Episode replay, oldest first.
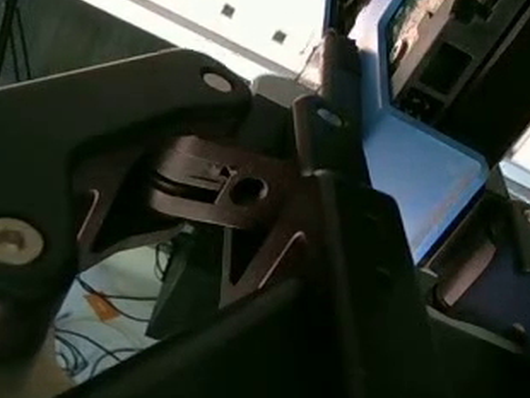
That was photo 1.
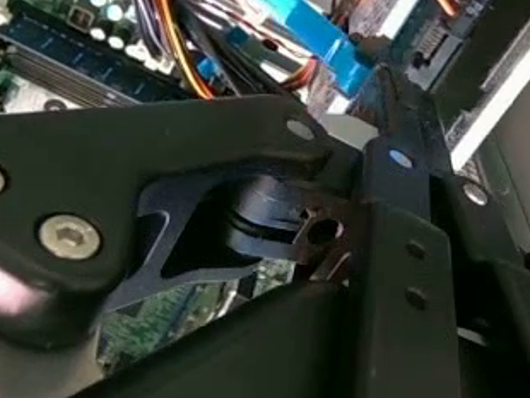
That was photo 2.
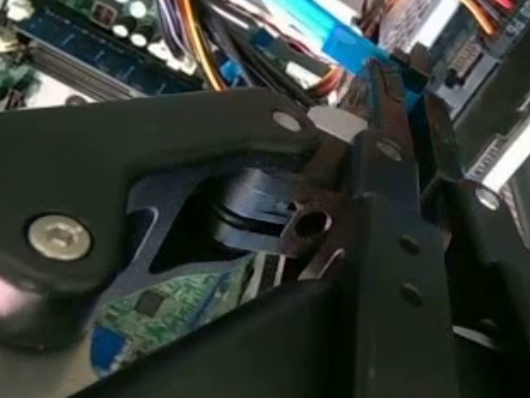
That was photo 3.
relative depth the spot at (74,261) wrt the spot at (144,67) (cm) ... -25
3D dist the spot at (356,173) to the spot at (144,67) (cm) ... 23
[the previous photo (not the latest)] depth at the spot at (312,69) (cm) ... 27
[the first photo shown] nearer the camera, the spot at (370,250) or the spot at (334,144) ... spot at (370,250)
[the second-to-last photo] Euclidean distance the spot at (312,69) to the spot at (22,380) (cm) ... 22
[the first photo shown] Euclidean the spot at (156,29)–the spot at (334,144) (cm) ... 39
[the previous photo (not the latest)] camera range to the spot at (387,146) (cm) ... 13
